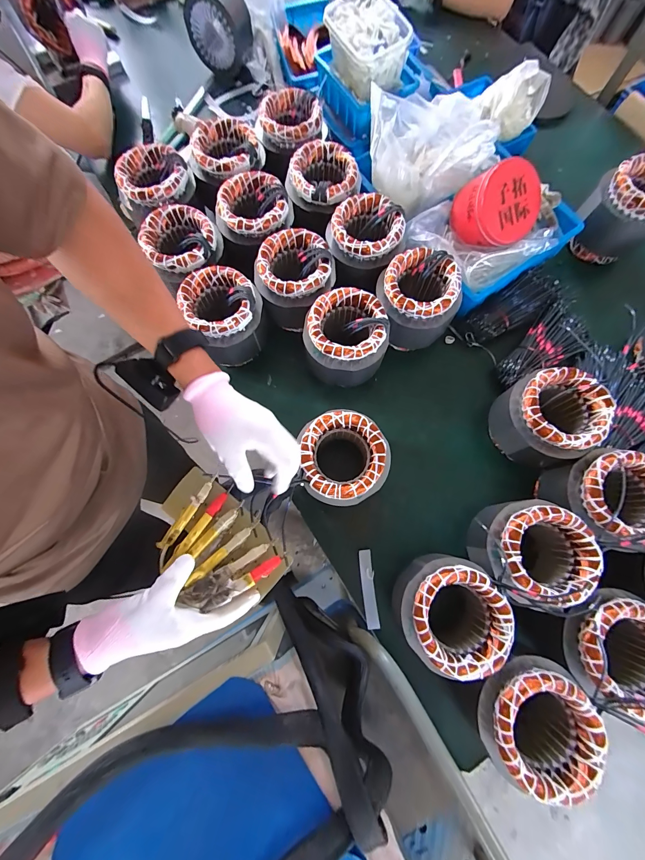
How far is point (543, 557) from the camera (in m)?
0.43
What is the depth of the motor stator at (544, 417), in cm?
53.9
